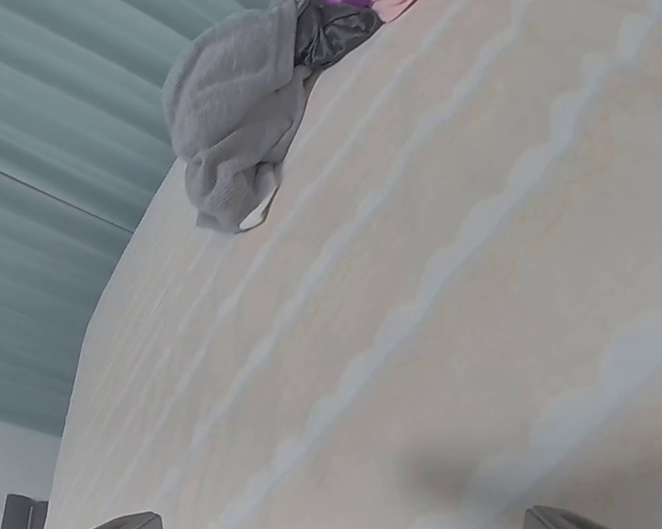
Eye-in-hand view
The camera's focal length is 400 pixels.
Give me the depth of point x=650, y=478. 71mm.
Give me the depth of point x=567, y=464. 89mm.
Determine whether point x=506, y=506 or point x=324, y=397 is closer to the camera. Point x=506, y=506.
